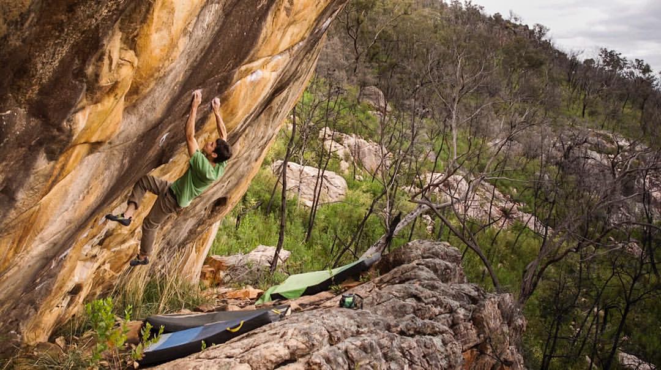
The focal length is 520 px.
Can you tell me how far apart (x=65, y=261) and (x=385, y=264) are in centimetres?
456

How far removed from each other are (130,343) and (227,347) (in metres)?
1.09

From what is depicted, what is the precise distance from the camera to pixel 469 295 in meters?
6.55

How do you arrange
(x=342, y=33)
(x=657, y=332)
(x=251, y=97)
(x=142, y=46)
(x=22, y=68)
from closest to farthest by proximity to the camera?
1. (x=22, y=68)
2. (x=142, y=46)
3. (x=251, y=97)
4. (x=657, y=332)
5. (x=342, y=33)

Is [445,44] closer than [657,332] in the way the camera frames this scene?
No

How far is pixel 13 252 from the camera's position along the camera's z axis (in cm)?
327

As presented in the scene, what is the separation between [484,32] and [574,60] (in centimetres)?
899

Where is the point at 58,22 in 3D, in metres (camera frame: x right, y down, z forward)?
(-1.33, -0.79, 2.56)

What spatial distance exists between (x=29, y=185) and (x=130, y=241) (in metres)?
2.76

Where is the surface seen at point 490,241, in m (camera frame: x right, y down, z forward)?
(5.89, 2.09, 19.33)

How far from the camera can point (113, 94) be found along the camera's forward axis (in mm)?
3020

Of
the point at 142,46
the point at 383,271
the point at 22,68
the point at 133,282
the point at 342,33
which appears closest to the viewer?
the point at 22,68

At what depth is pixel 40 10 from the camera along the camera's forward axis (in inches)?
98.5

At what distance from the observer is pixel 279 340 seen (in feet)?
13.6

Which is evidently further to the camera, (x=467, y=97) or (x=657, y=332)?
(x=467, y=97)

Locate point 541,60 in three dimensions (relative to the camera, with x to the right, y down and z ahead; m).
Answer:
(15.19, -8.94, 37.69)

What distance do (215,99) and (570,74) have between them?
45612mm

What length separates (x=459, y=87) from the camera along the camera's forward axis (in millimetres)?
12984

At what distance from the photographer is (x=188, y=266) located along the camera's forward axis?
7.67 meters

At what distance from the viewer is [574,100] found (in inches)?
1545

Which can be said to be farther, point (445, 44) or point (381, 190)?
point (445, 44)

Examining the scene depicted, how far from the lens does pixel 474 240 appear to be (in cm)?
1042

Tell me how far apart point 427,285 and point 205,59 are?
386cm
